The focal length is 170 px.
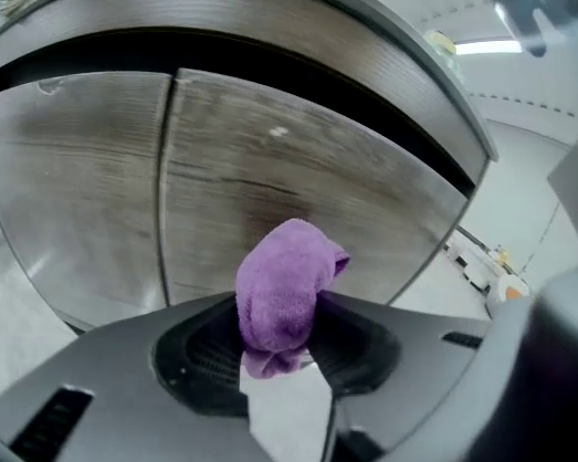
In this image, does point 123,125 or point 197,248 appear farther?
point 197,248

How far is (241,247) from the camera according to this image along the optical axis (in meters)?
0.145

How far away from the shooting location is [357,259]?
19.0cm

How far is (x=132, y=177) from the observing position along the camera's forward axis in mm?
87

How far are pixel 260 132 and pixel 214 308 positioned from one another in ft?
0.340

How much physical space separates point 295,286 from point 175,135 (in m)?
0.114

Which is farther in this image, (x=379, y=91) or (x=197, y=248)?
(x=197, y=248)

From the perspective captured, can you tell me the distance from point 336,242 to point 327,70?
14.4cm

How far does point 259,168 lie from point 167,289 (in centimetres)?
17.2

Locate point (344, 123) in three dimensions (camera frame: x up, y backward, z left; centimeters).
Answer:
(7.4, -10.1, -4.1)

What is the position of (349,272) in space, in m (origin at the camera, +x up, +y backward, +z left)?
(-0.051, -0.202, -0.075)

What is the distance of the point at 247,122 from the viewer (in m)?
0.089

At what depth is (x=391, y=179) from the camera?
137mm

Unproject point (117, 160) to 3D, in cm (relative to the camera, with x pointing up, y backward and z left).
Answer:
(4.7, -7.7, 12.2)

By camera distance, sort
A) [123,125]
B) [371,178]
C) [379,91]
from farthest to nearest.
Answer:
[371,178] > [379,91] > [123,125]

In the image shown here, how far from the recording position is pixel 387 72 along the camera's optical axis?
7.9cm

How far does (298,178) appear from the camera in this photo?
0.390 feet

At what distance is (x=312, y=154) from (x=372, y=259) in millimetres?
152

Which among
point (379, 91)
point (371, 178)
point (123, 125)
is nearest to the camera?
point (123, 125)

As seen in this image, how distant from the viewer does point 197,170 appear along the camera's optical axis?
0.324ft

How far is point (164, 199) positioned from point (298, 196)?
0.104 m

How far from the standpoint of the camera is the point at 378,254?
19.5 centimetres
